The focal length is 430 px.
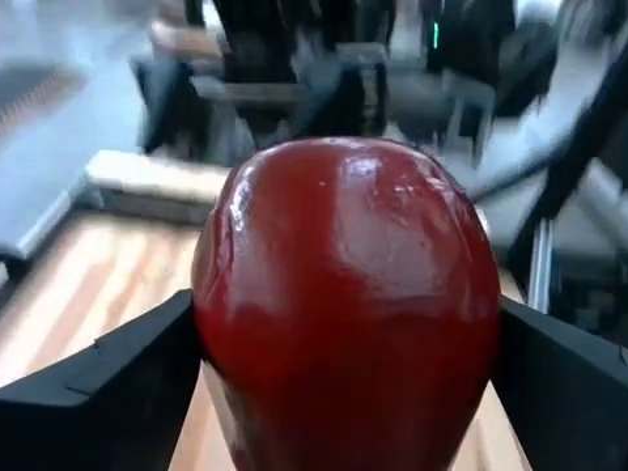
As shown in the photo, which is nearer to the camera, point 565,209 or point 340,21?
point 340,21

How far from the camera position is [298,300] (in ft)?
0.26

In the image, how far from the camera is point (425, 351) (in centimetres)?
8.0

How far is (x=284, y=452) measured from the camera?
8.5 cm

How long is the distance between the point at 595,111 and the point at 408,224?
1.965ft

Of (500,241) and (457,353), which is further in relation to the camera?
(500,241)

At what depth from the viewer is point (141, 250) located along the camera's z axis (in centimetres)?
63.5

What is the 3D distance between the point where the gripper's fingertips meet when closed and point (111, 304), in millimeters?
524

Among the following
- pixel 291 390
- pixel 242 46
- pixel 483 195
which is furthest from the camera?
pixel 483 195

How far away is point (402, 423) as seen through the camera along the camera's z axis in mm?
82

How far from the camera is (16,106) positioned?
2648 millimetres

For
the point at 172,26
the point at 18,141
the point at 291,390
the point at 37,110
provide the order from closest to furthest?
1. the point at 291,390
2. the point at 172,26
3. the point at 18,141
4. the point at 37,110

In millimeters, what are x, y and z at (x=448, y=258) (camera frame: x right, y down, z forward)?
(26, 5, 83)

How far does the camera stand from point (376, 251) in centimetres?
8.0

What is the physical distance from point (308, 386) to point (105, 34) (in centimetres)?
469.3

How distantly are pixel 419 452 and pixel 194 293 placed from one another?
0.06 meters

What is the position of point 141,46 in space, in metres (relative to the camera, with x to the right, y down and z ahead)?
(-1.547, -1.700, 3.794)

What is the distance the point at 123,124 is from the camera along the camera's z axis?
267.7cm

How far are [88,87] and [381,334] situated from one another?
11.629ft

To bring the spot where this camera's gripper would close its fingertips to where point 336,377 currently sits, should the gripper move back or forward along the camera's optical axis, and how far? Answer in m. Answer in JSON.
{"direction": "back", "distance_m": 0.031}

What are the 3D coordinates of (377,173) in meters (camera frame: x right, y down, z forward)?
(0.013, -0.013, 0.089)

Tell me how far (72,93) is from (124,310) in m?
2.97

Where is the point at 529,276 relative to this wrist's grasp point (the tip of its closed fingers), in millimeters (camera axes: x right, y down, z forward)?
(345, 48, 587)

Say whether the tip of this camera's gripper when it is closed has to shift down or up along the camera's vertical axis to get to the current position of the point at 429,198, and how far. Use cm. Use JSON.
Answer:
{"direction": "up", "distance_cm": 2.8}

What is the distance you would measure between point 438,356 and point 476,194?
606 millimetres

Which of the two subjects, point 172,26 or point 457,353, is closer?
point 457,353

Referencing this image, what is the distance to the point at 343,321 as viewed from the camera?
3.04 inches
